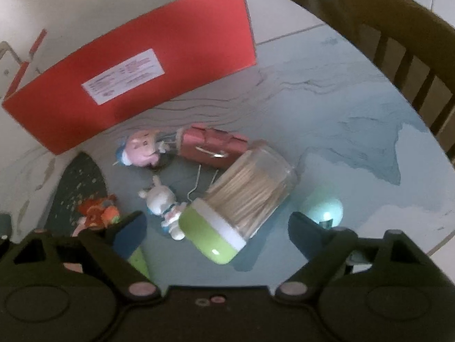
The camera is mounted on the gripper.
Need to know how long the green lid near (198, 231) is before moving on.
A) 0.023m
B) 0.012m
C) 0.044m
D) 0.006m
C
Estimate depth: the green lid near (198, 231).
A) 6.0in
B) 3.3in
A
